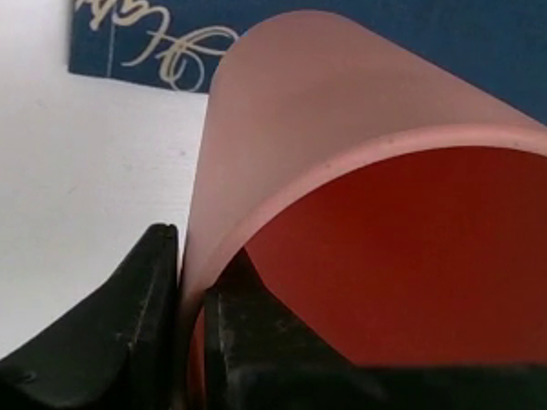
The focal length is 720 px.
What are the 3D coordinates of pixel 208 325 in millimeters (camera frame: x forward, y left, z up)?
(93, 9, -16)

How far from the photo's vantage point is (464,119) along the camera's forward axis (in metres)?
0.106

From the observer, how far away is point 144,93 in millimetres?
322

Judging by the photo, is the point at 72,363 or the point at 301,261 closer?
the point at 72,363

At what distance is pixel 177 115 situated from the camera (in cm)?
33.0

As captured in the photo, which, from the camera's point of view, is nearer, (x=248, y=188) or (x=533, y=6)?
(x=248, y=188)

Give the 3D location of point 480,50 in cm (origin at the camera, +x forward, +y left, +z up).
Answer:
(34.6, -9.9, 7.5)

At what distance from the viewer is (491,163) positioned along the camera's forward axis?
0.547 ft

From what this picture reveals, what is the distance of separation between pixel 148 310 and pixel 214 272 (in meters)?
0.014

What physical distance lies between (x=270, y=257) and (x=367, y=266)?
0.085 ft

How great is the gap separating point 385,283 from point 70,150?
191 mm

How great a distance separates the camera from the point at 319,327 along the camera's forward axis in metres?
0.176

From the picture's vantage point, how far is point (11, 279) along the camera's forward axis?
350 millimetres

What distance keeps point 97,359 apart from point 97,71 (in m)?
0.250

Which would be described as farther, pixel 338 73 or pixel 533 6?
pixel 533 6

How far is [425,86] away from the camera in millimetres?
132

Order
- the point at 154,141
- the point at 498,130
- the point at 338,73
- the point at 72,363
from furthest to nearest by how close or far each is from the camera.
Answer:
the point at 154,141
the point at 338,73
the point at 498,130
the point at 72,363

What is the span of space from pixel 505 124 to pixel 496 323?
0.227 ft

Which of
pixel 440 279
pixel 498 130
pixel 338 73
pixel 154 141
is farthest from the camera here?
pixel 154 141

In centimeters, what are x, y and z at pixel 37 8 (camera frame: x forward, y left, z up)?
(29.5, 10.1, 8.4)

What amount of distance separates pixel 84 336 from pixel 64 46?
244 mm

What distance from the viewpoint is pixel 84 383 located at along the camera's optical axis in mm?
69

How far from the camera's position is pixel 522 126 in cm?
10.6
